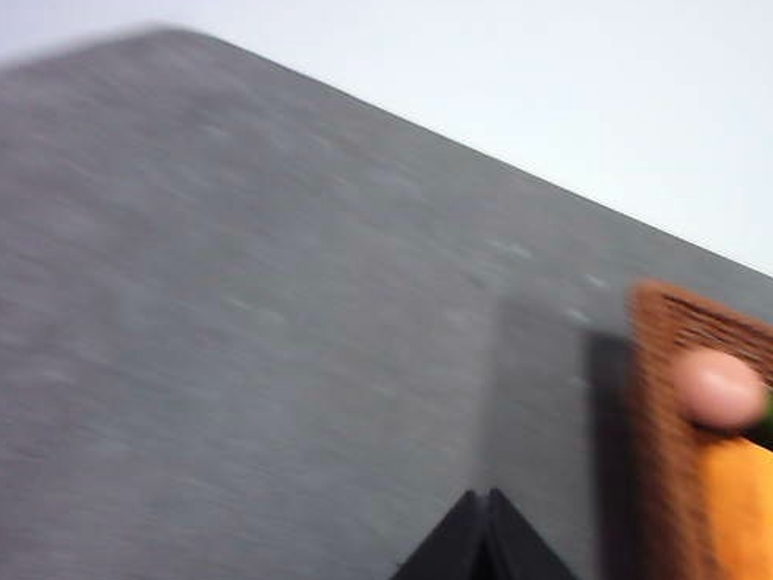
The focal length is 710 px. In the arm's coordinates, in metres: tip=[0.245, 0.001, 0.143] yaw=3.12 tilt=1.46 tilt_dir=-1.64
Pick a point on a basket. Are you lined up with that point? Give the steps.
Basket: at (671, 479)
Spot straight below the gripper: below the picture
Offset right in the picture ≈ 0.101 m
Offset up in the picture ≈ 0.126 m
Picture right, in the arm's axes = (cos(yaw), sin(yaw)) = (cos(3.12), sin(3.12)) = (-1.000, 0.022)
Picture up, in the arm's axes = (-sin(yaw), cos(yaw)) = (-0.022, -1.000)
Move = offset right × picture right + offset up × picture up = 0.101 × (-1.000, 0.022) + 0.126 × (-0.022, -1.000) = (-0.104, -0.124) m
New position = tip + move = (0.245, 0.001) + (-0.104, -0.124) = (0.141, -0.123) m
Length of the move = √((-0.104)² + (-0.124)²) = 0.162 m
Lined up (within 0.02 m)? 0.162 ≥ 0.02, so no
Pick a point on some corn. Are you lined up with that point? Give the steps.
Corn: at (769, 569)
Spot straight below the gripper: below the picture
Offset right in the picture ≈ 0.139 m
Offset up in the picture ≈ 0.099 m
Picture right, in the arm's axes = (cos(yaw), sin(yaw)) = (cos(3.12), sin(3.12)) = (-1.000, 0.022)
Picture up, in the arm's axes = (-sin(yaw), cos(yaw)) = (-0.022, -1.000)
Move = offset right × picture right + offset up × picture up = 0.139 × (-1.000, 0.022) + 0.099 × (-0.022, -1.000) = (-0.141, -0.096) m
New position = tip + move = (0.245, 0.001) + (-0.141, -0.096) = (0.104, -0.095) m
Length of the move = √((-0.141)² + (-0.096)²) = 0.171 m
Lined up (within 0.02 m)? 0.171 ≥ 0.02, so no
